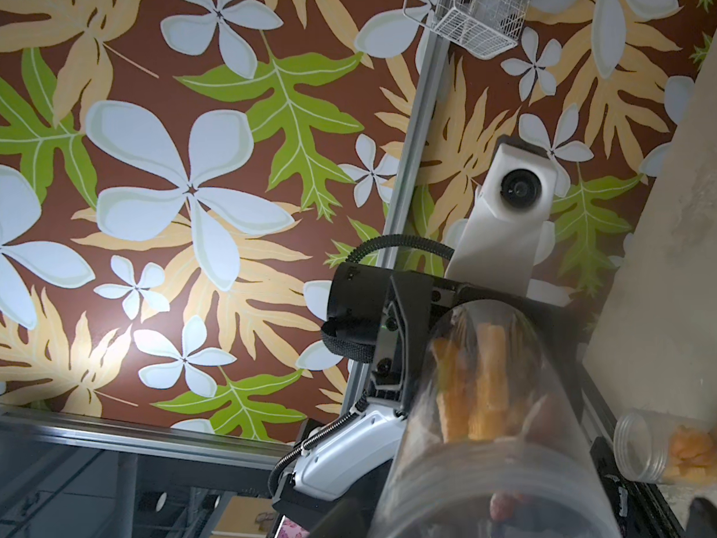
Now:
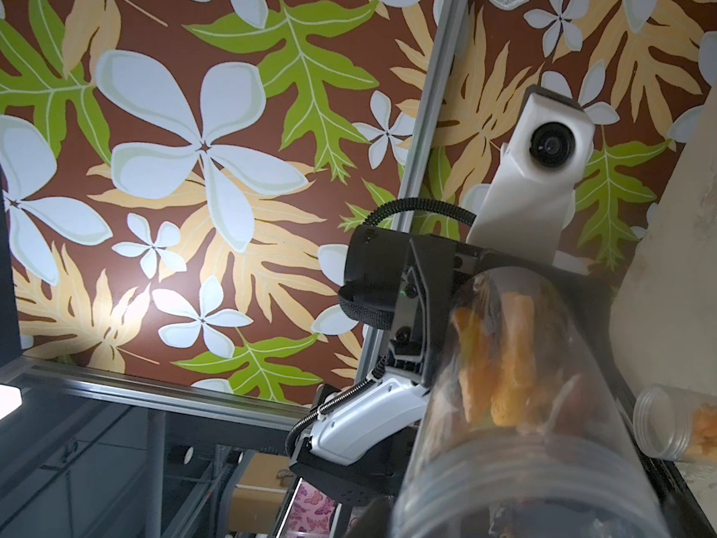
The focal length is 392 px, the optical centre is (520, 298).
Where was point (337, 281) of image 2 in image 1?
[322, 316]
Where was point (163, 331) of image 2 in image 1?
[144, 372]
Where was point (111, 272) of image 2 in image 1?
[92, 314]
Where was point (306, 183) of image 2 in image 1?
[292, 222]
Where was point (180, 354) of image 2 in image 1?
[160, 395]
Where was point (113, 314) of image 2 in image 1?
[92, 356]
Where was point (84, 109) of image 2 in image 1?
[73, 156]
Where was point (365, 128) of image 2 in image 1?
[351, 169]
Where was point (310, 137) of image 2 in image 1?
[297, 179]
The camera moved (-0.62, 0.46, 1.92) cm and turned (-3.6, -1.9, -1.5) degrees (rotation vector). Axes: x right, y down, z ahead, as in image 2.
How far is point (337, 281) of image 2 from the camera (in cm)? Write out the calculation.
Match in image 1: (322, 316)
Lens distortion: small
Corrected for the turn = (322, 316) rotated by (3.6, 1.9, 1.5) degrees = (338, 286)
Disparity in y = 286 - 281 = 5 px, too small to triangulate
Depth: about 68.1 cm
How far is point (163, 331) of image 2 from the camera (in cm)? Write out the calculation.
Match in image 1: (144, 372)
Lens distortion: small
Corrected for the turn = (144, 372) rotated by (3.6, 1.9, 1.5) degrees = (170, 336)
Disparity in x = 170 - 163 = 7 px, too small to triangulate
Depth: about 66.5 cm
